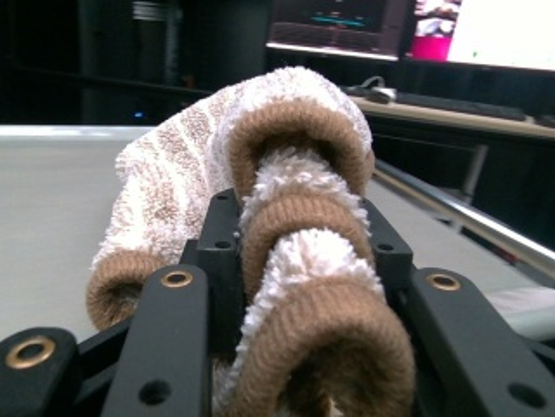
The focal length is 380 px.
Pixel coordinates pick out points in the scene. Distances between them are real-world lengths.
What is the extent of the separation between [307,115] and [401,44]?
164.8 cm

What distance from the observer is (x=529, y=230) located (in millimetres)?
1900

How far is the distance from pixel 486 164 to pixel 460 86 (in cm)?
40.6

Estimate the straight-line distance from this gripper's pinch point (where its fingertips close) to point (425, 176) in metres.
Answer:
1.806

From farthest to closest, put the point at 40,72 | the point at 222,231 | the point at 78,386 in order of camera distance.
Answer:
the point at 40,72 > the point at 222,231 > the point at 78,386

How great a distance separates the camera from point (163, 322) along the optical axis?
0.062 meters

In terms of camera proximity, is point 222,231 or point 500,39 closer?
point 222,231

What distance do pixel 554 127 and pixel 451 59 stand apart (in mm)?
462

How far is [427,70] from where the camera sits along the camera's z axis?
5.361 feet

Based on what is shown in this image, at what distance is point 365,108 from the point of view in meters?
1.236

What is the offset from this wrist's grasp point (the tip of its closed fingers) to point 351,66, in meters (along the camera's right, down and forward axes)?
(0.315, -0.620, 1.540)

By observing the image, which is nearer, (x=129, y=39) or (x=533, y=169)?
(x=129, y=39)

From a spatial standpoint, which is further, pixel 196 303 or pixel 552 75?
pixel 552 75

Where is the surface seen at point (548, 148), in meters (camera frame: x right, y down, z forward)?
(0.693, -0.153, 1.000)

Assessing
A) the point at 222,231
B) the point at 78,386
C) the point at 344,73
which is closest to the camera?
the point at 78,386

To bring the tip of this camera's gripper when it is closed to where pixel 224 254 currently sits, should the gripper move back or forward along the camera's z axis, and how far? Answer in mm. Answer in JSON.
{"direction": "back", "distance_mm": 32}

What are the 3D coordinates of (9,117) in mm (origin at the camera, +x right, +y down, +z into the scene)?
(-981, -334, 1315)

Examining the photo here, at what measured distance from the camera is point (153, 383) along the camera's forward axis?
2.00 inches

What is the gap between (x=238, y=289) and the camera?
8.2 cm

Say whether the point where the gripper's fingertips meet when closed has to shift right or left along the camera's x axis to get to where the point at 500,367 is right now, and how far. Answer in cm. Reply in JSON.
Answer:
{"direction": "right", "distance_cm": 3.0}

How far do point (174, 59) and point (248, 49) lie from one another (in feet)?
1.785

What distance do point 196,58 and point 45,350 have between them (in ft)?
6.659

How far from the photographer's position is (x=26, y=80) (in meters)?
1.286

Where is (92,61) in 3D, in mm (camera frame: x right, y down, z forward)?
(-680, -539, 1342)

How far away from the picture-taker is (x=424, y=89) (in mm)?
1665

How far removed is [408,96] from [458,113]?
223 millimetres

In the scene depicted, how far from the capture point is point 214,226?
0.092 metres
